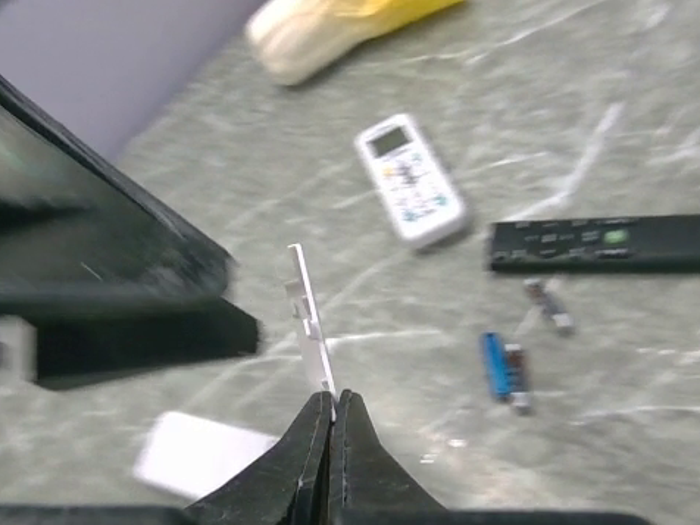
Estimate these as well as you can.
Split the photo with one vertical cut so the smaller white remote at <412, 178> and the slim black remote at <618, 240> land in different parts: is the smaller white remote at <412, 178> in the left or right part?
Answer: left
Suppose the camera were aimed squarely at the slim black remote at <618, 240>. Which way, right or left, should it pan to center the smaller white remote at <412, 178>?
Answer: left
